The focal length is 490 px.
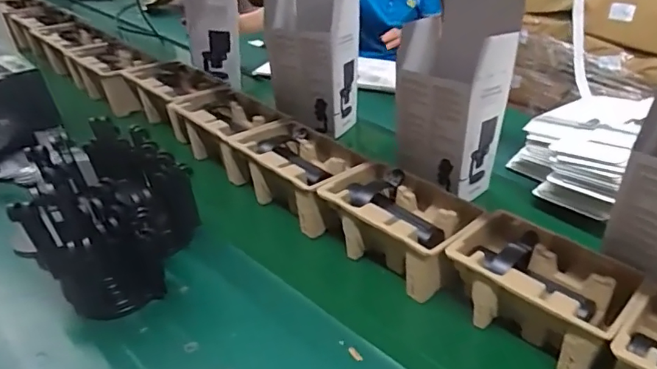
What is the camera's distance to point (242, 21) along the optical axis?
1.503 m

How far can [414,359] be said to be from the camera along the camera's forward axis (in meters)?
0.639

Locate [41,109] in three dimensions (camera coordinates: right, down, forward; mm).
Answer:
(-579, -147, 1119)

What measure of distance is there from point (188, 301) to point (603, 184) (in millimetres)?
716

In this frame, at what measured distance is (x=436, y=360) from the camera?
626 mm

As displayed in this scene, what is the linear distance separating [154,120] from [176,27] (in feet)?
2.950

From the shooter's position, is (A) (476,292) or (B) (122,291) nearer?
(A) (476,292)

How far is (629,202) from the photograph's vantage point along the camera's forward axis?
1.992 ft

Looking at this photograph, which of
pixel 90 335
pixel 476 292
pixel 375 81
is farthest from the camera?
pixel 375 81

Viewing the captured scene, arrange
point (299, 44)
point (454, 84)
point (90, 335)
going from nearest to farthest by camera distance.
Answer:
1. point (90, 335)
2. point (454, 84)
3. point (299, 44)

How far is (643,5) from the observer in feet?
5.448

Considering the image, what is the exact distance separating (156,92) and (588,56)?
1503mm

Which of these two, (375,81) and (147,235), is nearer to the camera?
(147,235)

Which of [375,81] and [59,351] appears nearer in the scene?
[59,351]

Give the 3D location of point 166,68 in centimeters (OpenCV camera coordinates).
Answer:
(-37.4, -27.0, 125.7)

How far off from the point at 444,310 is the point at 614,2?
1.565 m

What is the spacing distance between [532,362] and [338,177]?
0.397 metres

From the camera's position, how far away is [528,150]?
96.9 centimetres

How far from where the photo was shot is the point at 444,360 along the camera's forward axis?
0.623 metres

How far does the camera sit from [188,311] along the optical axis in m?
0.689

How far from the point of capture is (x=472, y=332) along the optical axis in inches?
24.90

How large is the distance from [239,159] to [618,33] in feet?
4.891

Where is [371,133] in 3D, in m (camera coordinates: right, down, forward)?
(0.114, -0.127, 1.232)
